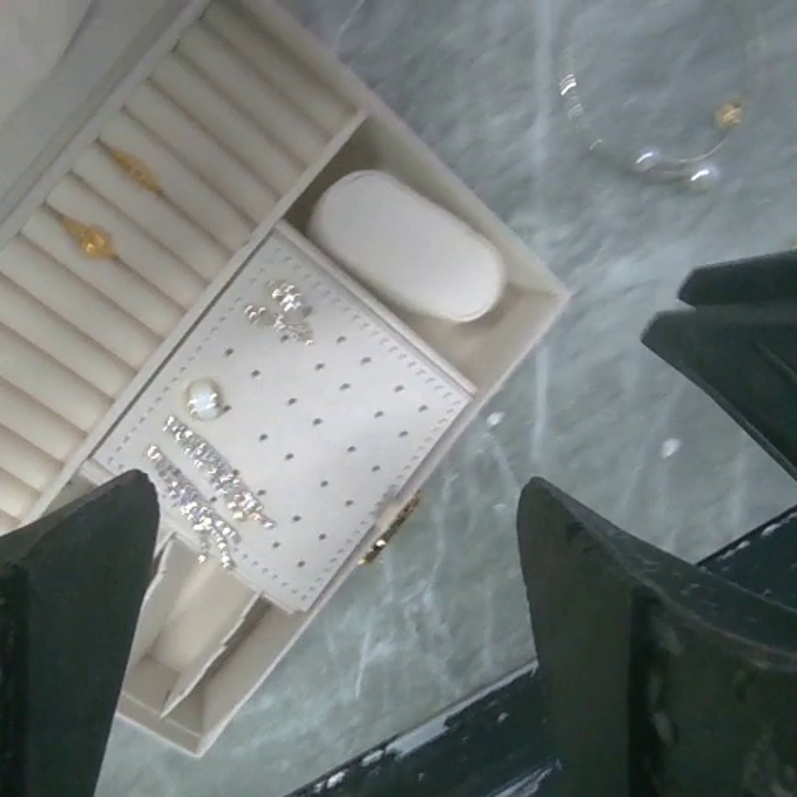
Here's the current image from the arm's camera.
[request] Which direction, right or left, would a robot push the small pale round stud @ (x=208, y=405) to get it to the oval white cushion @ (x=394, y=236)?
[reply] right
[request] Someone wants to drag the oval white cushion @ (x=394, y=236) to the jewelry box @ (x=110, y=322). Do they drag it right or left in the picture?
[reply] left
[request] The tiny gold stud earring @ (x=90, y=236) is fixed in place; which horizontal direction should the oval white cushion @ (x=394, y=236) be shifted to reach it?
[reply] left
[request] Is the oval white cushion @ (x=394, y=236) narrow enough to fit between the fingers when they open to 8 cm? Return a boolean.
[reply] true
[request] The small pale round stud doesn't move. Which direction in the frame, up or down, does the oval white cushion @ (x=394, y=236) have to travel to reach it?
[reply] down
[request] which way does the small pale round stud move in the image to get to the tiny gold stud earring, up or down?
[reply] up
